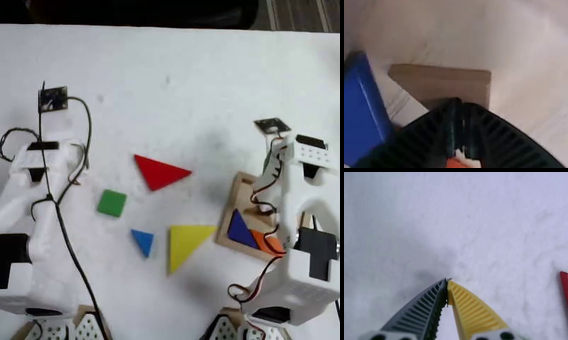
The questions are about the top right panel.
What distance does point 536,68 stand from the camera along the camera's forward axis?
4.43 inches

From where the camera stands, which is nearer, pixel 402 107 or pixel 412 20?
pixel 412 20

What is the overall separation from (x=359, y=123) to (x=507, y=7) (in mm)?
69

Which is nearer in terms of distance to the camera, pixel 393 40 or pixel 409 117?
pixel 393 40

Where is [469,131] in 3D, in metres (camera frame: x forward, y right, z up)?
(0.118, 0.004, -0.015)

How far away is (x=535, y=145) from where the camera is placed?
103 millimetres

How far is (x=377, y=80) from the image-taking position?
0.128 metres

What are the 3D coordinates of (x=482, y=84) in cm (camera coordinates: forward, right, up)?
(11.6, 0.9, 0.0)

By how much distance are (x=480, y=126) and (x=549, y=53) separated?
31 mm

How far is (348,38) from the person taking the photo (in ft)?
0.376

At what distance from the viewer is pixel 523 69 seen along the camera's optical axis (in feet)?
0.373

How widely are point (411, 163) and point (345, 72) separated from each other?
4.4cm

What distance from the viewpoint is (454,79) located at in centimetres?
11.7

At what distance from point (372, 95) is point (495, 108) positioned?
0.043 metres

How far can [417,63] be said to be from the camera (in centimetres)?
12.1

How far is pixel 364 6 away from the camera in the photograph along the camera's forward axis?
107 millimetres

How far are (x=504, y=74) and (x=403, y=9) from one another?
3.8 centimetres

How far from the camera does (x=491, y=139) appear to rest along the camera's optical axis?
10.7cm

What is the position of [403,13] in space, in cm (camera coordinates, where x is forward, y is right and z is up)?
(11.0, -1.6, 2.2)
